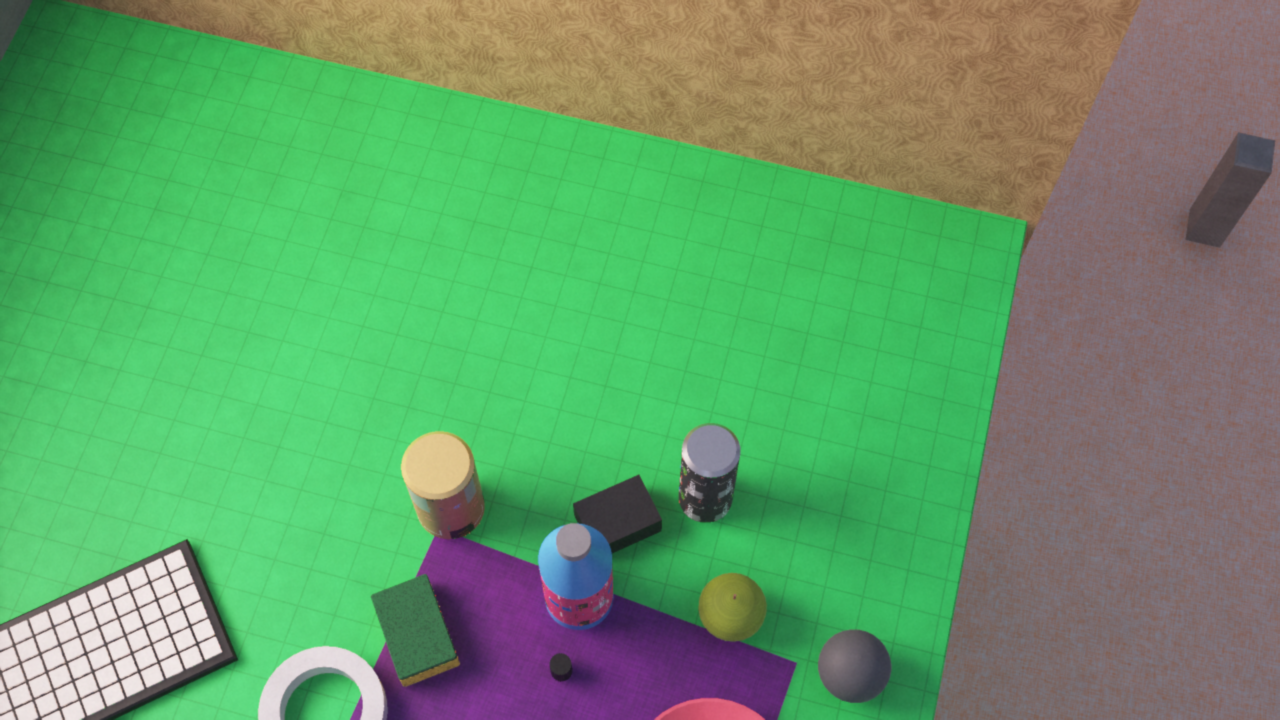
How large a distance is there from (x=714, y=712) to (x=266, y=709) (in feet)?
1.338

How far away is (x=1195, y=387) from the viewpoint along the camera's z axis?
254.5cm

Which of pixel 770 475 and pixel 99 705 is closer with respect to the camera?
pixel 99 705

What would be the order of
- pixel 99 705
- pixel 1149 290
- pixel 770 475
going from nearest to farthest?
pixel 99 705 < pixel 770 475 < pixel 1149 290

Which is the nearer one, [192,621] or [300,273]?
[192,621]

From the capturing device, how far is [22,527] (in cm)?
154.9

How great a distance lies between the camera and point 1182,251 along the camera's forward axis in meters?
2.648

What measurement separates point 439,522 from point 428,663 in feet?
0.428

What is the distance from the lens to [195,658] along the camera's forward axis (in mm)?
1478

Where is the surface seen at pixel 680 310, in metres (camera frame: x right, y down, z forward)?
(0.042, -0.051, 1.651)

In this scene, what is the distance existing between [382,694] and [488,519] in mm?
199

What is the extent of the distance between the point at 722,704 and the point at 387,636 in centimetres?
31.4

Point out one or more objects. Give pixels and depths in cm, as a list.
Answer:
- block [620,513]: 152.1 cm
- cap [560,667]: 146.5 cm

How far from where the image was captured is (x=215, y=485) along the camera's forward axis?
1568 mm

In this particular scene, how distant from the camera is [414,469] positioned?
1.444 metres

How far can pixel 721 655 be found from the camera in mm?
1498

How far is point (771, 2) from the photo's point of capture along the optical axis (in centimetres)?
148.2

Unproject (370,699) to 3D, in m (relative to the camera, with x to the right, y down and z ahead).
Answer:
(-0.246, 0.310, 1.455)
